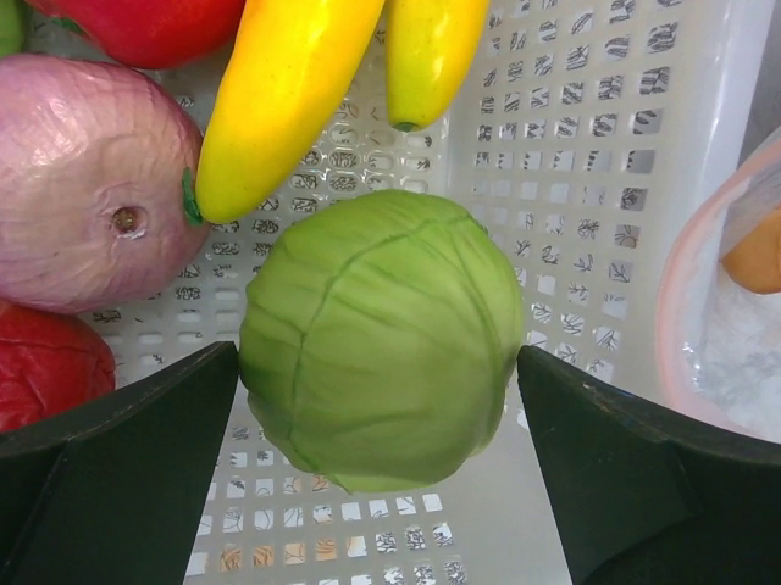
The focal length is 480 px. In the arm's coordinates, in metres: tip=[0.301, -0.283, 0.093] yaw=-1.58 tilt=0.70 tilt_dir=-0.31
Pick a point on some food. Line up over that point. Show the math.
Food: pixel (381, 328)
Spot straight below the gripper: (376, 354)
Gap right in the picture: about -0.004 m
Gap up in the picture: about 0.016 m
Picture right, in the arm's axes = (cos(yaw), sin(yaw)) = (cos(-1.58), sin(-1.58)) = (-0.009, -1.000)
Picture up, in the arm's axes = (-sin(yaw), cos(yaw)) = (1.000, -0.009)
Move = gap right * picture right + gap up * picture up = -0.004 * (-0.009, -1.000) + 0.016 * (1.000, -0.009) = (0.016, 0.004) m
Goal = tip + move = (0.301, -0.283) + (0.016, 0.004) = (0.317, -0.279) m
Length of the move = sqrt(0.016^2 + 0.004^2) = 0.016 m
Lined up to begin with (within 0.02 m)? 0.016 < 0.02, so yes
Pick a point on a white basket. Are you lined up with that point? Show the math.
White basket: pixel (594, 124)
Spot straight below the gripper: (376, 354)
Gap right in the picture: about 0.060 m
Gap up in the picture: about 0.069 m
Picture right, in the arm's axes = (cos(yaw), sin(yaw)) = (cos(-1.58), sin(-1.58)) = (-0.009, -1.000)
Picture up, in the arm's axes = (-sin(yaw), cos(yaw)) = (1.000, -0.009)
Move = gap right * picture right + gap up * picture up = 0.060 * (-0.009, -1.000) + 0.069 * (1.000, -0.009) = (0.068, -0.061) m
Goal = tip + move = (0.301, -0.283) + (0.068, -0.061) = (0.369, -0.344) m
Length of the move = sqrt(0.068^2 + (-0.061)^2) = 0.091 m
Lined up (within 0.02 m)? 0.091 >= 0.02, so no
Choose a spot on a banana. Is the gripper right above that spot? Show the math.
Banana: pixel (299, 49)
Spot straight below the gripper: (376, 354)
Gap right in the picture: about -0.021 m
Gap up in the picture: about 0.085 m
Picture right, in the arm's axes = (cos(yaw), sin(yaw)) = (cos(-1.58), sin(-1.58)) = (-0.009, -1.000)
Picture up, in the arm's axes = (-sin(yaw), cos(yaw)) = (1.000, -0.009)
Move = gap right * picture right + gap up * picture up = -0.021 * (-0.009, -1.000) + 0.085 * (1.000, -0.009) = (0.085, 0.020) m
Goal = tip + move = (0.301, -0.283) + (0.085, 0.020) = (0.386, -0.263) m
Length of the move = sqrt(0.085^2 + 0.020^2) = 0.087 m
Lined up (within 0.02 m)? 0.087 >= 0.02, so no
